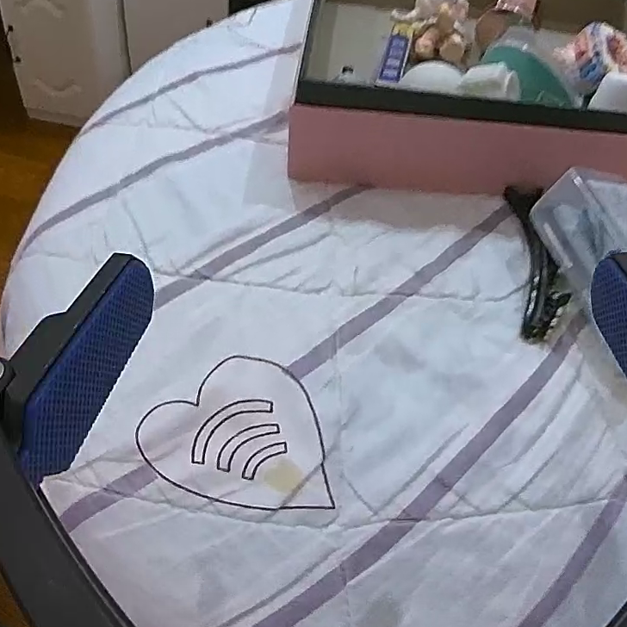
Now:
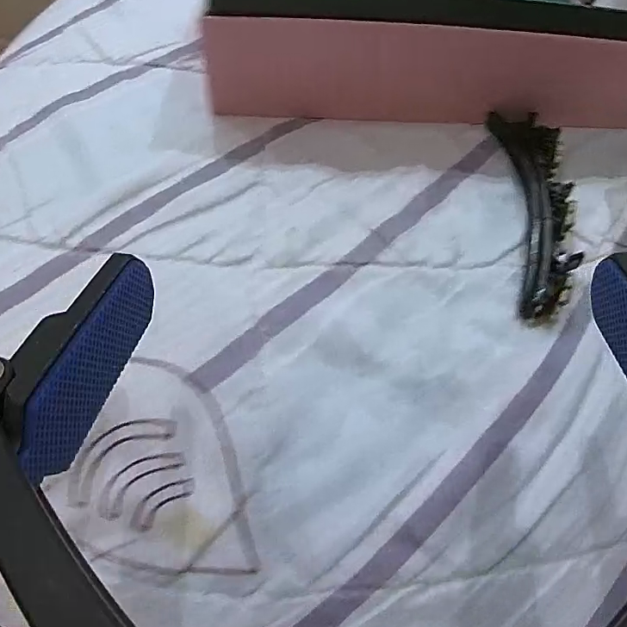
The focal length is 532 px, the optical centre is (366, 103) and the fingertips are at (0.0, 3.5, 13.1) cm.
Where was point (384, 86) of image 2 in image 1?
[425, 164]
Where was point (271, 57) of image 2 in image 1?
[341, 139]
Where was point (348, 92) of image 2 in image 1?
[395, 167]
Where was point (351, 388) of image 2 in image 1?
[401, 380]
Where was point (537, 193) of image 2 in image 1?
[538, 249]
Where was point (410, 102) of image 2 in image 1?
[444, 176]
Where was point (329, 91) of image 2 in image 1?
[381, 166]
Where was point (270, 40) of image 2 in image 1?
[341, 127]
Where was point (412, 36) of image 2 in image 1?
[447, 127]
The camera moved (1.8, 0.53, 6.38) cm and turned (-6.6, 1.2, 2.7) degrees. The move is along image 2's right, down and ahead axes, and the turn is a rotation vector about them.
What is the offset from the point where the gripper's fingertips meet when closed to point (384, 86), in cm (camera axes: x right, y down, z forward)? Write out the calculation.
Match in image 1: (425, 164)
Lens distortion: small
Corrected for the turn = (425, 164) rotated by (6.6, -1.2, -2.7) degrees = (415, 100)
Shift in x = 415 - 384 = 31 px
Pixels from centre = 415 - 366 = 49 px
Depth = (focal length * move right - pixels from centre * move ahead) / shift = (532 * 1.8 - 49 * 6.38) / 31 = (957.6 - 312.62) / 31 = 644.98 / 31 = 20.8 cm
Right of the camera = (x - centre x) * depth / focal length = (384 - 366) * 20.8 / 532 = 0.7 cm
Down from the camera = (y - centre y) * depth / focal length = (86 - 103) * 20.8 / 532 = -0.7 cm
Offset = (right, down, depth) - fingertips = (0.7, -0.7, 20.8) - (0.0, 3.5, 13.1) = (0.7, -4.2, 7.7) cm
Between the fingers? no
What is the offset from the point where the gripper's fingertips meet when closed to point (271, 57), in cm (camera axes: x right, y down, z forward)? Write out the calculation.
Match in image 1: (341, 139)
Lens distortion: small
Corrected for the turn = (341, 139) rotated by (6.6, -1.2, -2.7) degrees = (330, 79)
Shift in x = 330 - 271 = 59 px
Pixels from centre = 330 - 366 = -36 px
Depth = (focal length * move right - pixels from centre * move ahead) / shift = (532 * 1.8 - (-36) * 6.38) / 59 = (957.6 - (-229.68)) / 59 = 1187.28 / 59 = 20.1 cm
Right of the camera = (x - centre x) * depth / focal length = (271 - 366) * 20.1 / 532 = -3.6 cm
Down from the camera = (y - centre y) * depth / focal length = (57 - 103) * 20.1 / 532 = -1.7 cm
Offset = (right, down, depth) - fingertips = (-3.6, -1.7, 20.1) - (0.0, 3.5, 13.1) = (-3.6, -5.2, 7.0) cm
Between the fingers? no
